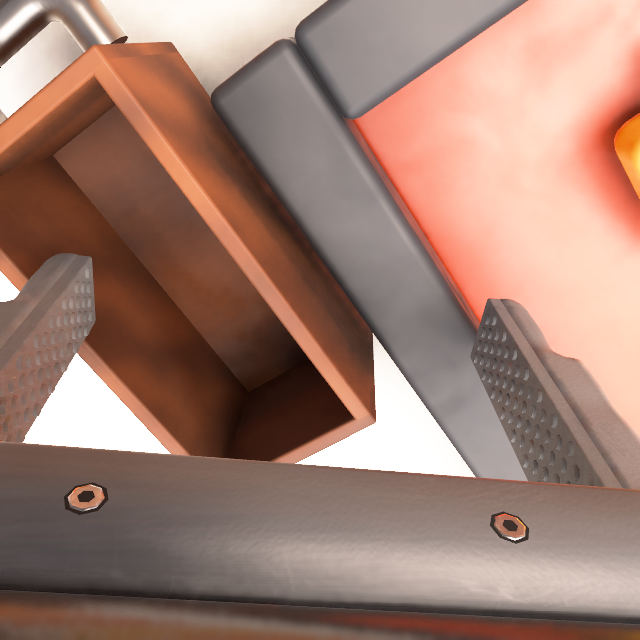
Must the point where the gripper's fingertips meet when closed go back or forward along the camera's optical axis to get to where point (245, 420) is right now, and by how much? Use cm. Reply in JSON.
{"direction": "forward", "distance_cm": 5.1}

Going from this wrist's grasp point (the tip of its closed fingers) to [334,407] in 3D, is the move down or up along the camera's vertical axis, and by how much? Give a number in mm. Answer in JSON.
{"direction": "down", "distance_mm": 30}

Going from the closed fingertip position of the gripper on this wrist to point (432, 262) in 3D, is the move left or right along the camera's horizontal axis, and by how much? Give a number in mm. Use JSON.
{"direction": "right", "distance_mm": 41}

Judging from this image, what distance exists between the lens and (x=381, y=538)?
0.068 m

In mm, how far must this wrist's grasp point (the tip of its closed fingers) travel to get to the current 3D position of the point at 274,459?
48

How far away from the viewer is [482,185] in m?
0.206

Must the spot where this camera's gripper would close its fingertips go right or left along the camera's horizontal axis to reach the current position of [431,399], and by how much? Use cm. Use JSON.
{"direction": "right", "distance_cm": 4.4}

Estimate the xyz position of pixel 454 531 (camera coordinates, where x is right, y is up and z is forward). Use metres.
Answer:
(0.016, -0.025, 0.071)

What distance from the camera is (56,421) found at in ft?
0.892

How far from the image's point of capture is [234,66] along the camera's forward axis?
0.661 feet

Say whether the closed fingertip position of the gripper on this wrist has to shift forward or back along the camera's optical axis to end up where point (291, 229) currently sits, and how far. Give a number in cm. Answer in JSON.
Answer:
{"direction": "forward", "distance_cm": 3.2}

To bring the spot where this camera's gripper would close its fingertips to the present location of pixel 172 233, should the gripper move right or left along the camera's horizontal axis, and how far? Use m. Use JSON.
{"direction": "left", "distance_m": 0.044}

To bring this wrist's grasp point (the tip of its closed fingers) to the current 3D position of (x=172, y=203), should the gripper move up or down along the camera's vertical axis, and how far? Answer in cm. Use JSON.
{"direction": "up", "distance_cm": 3.7}

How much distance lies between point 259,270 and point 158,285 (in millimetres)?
76

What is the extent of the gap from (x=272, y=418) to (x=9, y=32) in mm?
135

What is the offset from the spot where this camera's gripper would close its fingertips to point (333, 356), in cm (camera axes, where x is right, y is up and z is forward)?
(1.2, -1.3, 0.3)

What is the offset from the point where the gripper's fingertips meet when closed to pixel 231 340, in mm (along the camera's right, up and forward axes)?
(-26, -11, 61)

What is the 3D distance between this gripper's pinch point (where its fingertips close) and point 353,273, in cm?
2.3

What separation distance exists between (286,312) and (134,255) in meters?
0.082

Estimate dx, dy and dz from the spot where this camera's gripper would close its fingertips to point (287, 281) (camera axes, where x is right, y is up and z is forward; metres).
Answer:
(-0.001, 0.008, 0.001)
